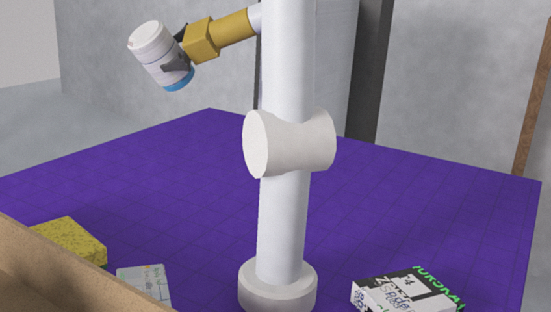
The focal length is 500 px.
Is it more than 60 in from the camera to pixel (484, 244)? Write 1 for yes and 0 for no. 0
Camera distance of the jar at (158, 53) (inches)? 35.4 in.
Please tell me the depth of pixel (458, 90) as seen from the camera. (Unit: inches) 94.1 in.
